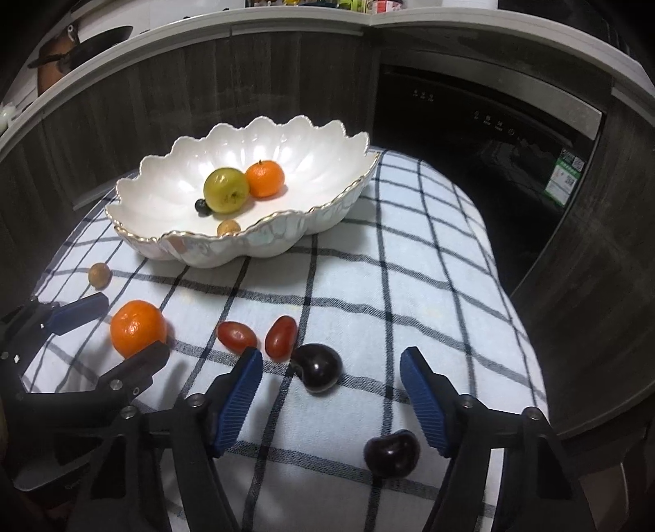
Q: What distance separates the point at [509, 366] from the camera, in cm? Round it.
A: It's 14 cm away.
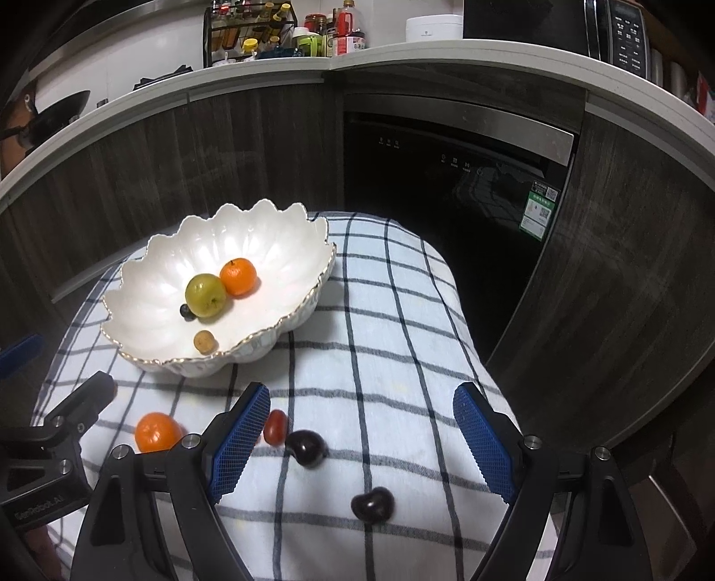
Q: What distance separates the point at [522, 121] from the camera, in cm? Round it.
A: It's 27 cm away.
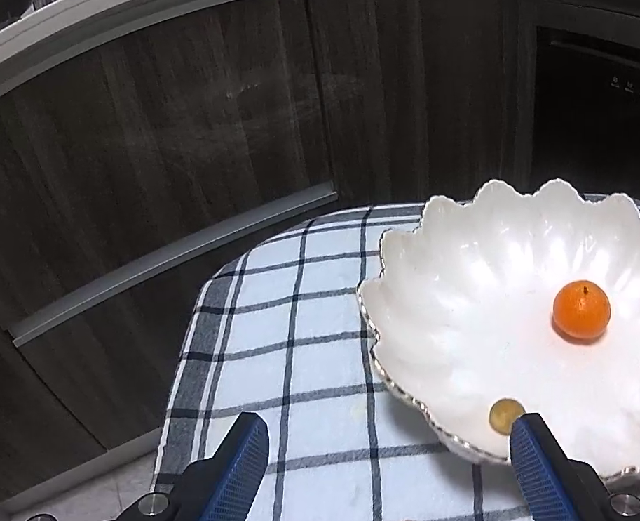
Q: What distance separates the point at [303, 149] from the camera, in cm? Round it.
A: It's 64 cm away.
